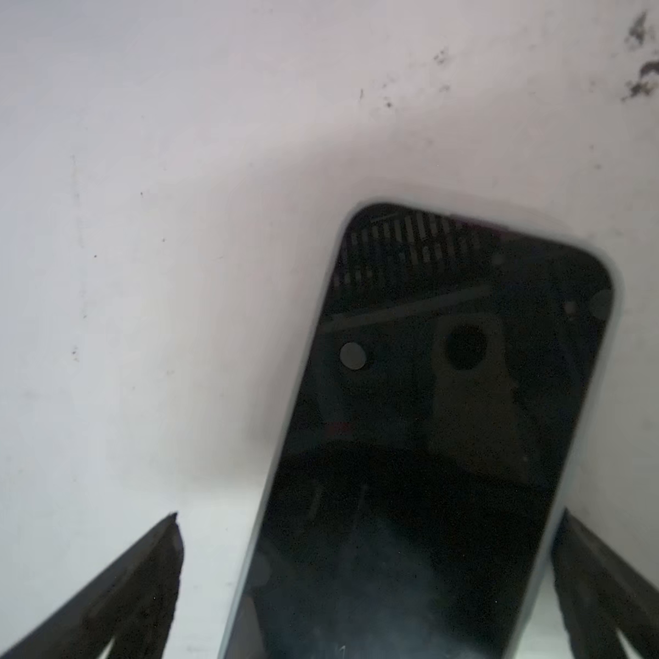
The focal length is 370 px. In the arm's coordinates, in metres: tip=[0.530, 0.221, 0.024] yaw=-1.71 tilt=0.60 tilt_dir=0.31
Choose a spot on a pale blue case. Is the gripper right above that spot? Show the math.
Pale blue case: pixel (435, 429)
Going straight down, the gripper lands at: (369, 535)
Offset right in the picture ≈ 0.018 m
Offset up in the picture ≈ 0.026 m
Picture right, in the arm's axes = (cos(yaw), sin(yaw)) = (cos(-1.71), sin(-1.71)) = (-0.139, -0.990)
Picture up, in the arm's axes = (-sin(yaw), cos(yaw)) = (0.990, -0.139)
Move = offset right × picture right + offset up × picture up = 0.018 × (-0.139, -0.990) + 0.026 × (0.990, -0.139) = (0.023, -0.021) m
New position = tip + move = (0.530, 0.221) + (0.023, -0.021) = (0.553, 0.200) m
Distance to move = √(0.023² + (-0.021)²) = 0.031 m
Lined up (within 0.02 m)? 0.031 ≥ 0.02, so no
